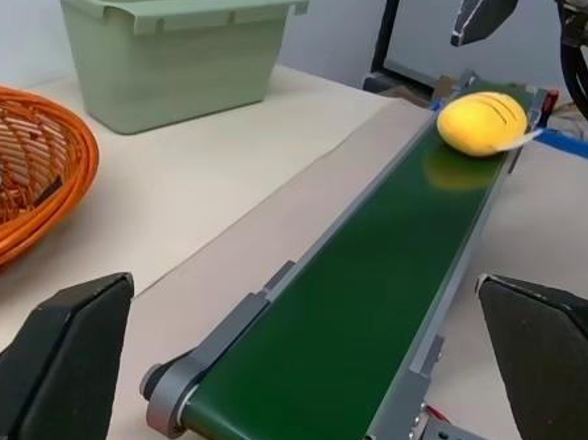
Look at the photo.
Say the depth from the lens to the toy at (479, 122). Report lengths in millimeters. 477 millimeters.
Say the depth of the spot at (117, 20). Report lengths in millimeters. 497 millimeters.
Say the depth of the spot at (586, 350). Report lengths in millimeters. 73 millimeters.
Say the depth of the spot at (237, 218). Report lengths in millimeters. 476 millimeters.
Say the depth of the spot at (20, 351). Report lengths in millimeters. 65 millimeters.
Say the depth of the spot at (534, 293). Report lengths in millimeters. 86 millimeters.
